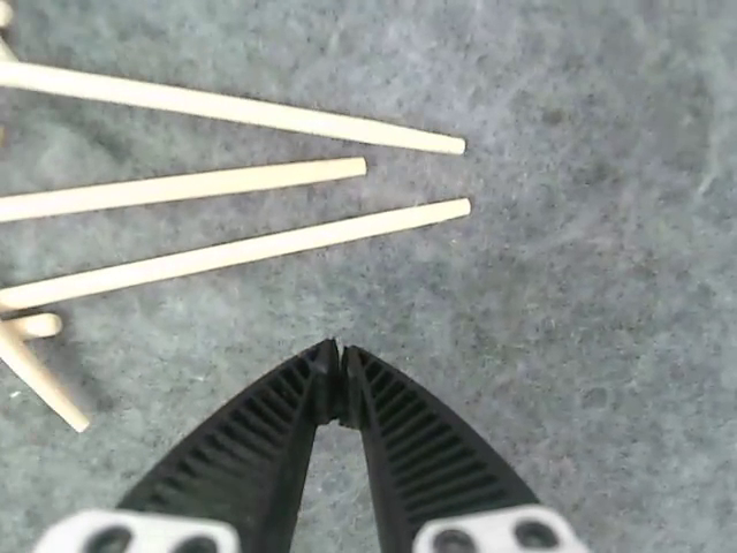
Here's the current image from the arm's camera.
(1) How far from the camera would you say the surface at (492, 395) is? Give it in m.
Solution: 0.146 m.
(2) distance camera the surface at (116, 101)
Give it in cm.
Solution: 12.7 cm.
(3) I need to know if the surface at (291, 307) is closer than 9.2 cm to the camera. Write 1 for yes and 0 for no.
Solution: 0
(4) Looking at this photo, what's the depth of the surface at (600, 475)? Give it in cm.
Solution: 15.2 cm.
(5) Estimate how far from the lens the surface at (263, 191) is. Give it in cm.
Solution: 13.3 cm.
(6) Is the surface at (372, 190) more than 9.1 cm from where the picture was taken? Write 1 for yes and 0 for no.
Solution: 1
